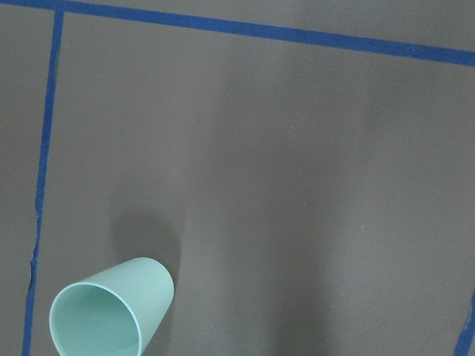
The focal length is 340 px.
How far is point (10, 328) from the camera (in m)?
0.373
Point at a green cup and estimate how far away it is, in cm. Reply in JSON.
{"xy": [107, 314], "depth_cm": 30.0}
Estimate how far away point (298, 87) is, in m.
0.277
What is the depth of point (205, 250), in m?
0.311
